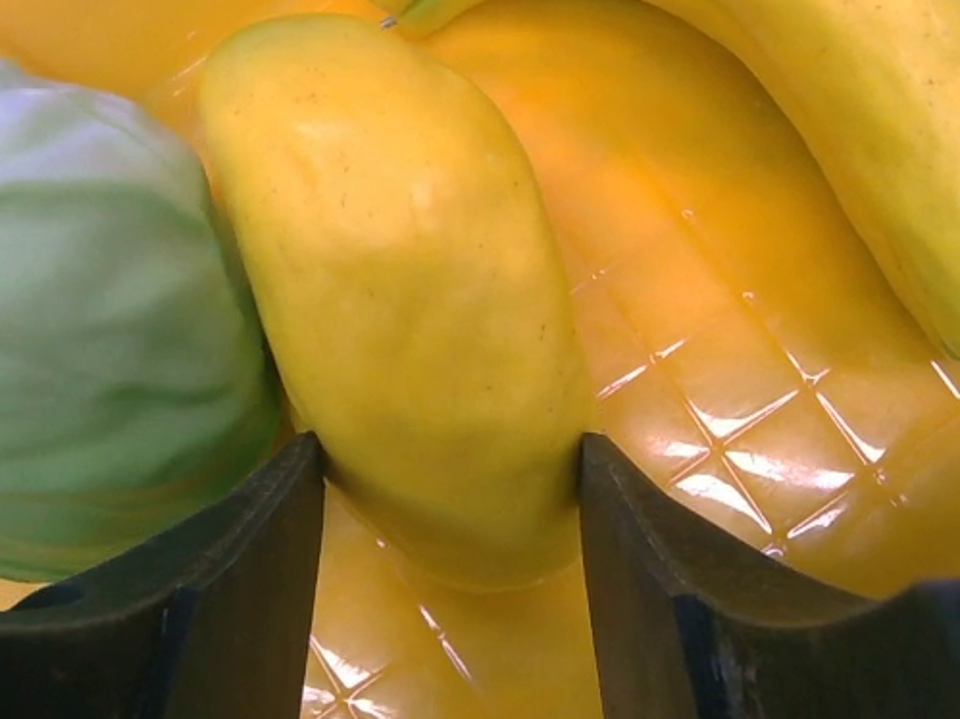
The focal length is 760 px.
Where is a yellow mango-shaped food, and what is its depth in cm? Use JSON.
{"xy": [395, 275], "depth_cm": 11.8}
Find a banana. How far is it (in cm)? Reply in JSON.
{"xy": [793, 62], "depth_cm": 13.5}
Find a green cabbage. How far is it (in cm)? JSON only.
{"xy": [41, 310], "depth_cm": 11.2}
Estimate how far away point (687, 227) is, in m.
0.188
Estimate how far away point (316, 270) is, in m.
0.118
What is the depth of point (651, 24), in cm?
19.4
